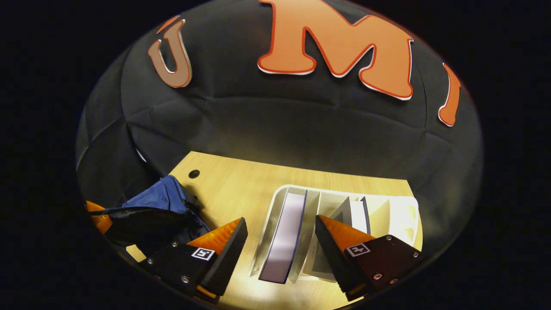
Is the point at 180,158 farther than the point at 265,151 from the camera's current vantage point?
Yes

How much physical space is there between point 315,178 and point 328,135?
0.620 feet

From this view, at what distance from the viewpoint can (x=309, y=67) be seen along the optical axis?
23.5 cm

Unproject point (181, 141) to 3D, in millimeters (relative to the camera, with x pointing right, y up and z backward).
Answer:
(-498, 103, -596)

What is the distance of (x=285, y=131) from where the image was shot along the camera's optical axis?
429 millimetres

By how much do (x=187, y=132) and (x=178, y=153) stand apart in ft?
0.714

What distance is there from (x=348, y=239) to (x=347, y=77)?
1.125 feet

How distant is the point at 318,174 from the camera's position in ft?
1.661

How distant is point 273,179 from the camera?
20.08 inches

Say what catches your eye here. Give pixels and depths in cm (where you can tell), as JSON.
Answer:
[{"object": "table", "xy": [241, 189], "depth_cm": 47.3}, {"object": "schoolbag", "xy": [163, 195], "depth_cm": 29.7}, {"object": "pale cover", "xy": [286, 236]}, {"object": "bookshelf", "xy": [404, 220]}, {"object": "dark curved strap", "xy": [142, 212]}]

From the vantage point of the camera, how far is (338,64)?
20.0 centimetres

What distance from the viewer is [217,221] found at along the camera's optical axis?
1.212 feet

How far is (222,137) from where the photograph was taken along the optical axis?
511 millimetres

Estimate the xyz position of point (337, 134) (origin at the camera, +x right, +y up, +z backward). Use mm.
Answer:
(187, 85, -382)

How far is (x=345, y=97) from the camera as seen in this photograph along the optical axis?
0.280 meters

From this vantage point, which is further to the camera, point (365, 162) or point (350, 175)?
point (350, 175)

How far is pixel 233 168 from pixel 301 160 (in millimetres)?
284

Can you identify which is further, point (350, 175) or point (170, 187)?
point (350, 175)
